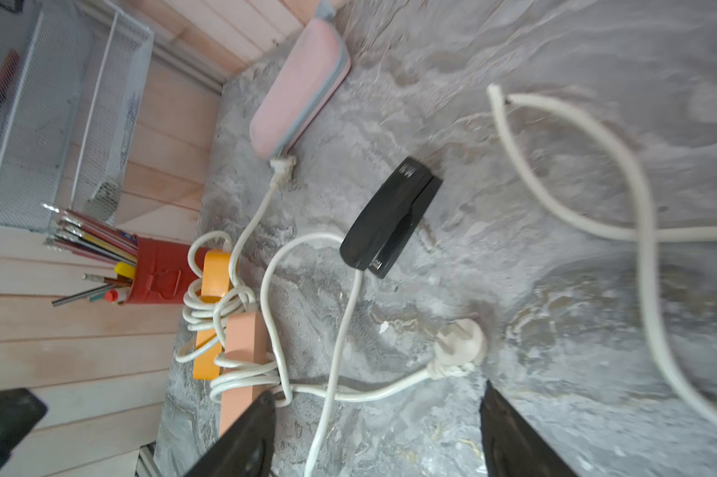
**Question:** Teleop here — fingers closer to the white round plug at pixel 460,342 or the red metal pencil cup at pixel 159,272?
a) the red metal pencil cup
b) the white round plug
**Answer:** b)

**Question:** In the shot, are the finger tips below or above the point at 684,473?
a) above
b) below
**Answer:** a)

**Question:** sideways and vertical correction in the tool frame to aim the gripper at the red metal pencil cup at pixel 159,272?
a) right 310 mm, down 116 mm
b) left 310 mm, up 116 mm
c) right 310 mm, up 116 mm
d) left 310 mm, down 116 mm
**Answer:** d)

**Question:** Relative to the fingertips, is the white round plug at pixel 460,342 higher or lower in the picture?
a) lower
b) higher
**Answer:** b)

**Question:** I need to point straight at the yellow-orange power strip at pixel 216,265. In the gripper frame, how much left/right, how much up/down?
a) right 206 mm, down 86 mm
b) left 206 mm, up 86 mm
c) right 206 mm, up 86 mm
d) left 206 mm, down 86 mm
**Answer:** d)

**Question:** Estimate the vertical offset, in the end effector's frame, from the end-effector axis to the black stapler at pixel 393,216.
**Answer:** up 7 mm

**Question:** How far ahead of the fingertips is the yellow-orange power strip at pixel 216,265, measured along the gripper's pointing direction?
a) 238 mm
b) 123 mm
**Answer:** a)

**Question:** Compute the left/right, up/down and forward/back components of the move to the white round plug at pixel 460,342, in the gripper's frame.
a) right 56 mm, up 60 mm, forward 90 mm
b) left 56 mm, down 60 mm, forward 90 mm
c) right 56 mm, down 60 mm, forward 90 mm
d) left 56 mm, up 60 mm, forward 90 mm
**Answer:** c)

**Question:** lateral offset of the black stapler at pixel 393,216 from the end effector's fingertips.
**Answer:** right 8 mm

